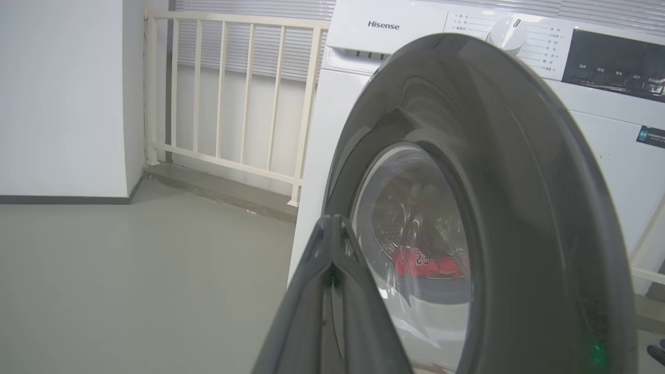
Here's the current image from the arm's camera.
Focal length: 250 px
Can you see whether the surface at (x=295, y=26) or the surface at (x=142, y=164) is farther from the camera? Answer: The surface at (x=142, y=164).
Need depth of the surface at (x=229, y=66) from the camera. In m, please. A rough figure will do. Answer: 1.4 metres.
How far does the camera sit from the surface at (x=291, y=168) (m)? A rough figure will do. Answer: 1.5 metres.
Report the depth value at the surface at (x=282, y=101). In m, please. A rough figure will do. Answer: 1.4 metres.
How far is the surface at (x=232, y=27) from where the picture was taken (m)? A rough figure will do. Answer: 1.3 metres.
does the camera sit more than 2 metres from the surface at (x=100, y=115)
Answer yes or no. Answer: No.
